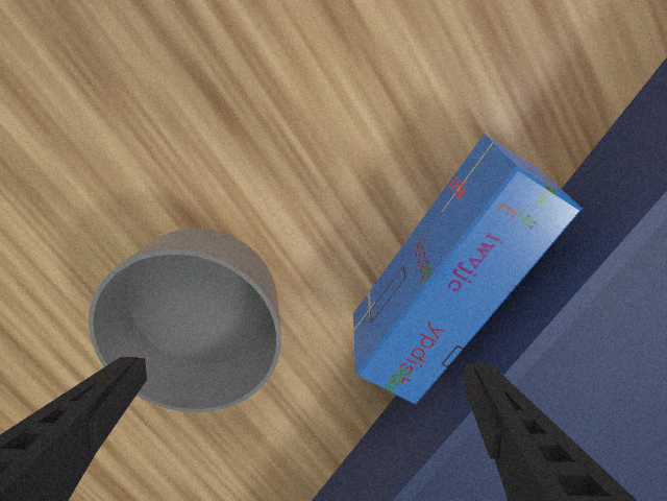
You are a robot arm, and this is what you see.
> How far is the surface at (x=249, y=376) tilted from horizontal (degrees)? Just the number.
82
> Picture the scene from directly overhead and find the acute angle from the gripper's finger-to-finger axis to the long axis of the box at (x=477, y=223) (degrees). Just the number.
59
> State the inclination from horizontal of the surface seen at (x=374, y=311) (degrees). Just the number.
90
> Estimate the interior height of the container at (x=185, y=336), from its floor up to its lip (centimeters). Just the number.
1.9
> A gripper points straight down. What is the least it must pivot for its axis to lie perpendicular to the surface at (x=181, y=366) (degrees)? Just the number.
81
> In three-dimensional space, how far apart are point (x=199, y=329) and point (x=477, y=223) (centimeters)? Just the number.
9.8
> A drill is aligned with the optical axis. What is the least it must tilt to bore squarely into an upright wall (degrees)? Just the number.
65
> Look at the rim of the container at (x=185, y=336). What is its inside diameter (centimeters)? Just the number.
5.3
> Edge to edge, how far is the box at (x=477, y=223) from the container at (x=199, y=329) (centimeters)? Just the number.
2.2
